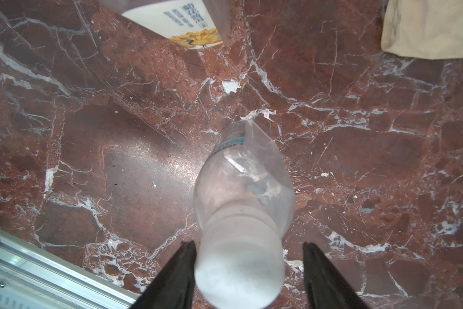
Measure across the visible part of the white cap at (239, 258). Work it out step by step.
Real span: about 3.7 cm
Edges: (197, 258), (283, 258)
Apparent span = 283 - 197 = 86 px
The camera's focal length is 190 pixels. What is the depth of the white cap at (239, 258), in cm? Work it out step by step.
Depth = focal length * real span / apparent span = 190 * 3.7 / 86 = 8.2 cm
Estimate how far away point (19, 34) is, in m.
0.217
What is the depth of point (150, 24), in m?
0.119
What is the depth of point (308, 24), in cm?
20.7
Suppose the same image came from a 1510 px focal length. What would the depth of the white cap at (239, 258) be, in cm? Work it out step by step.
Depth = focal length * real span / apparent span = 1510 * 3.7 / 86 = 65.0 cm
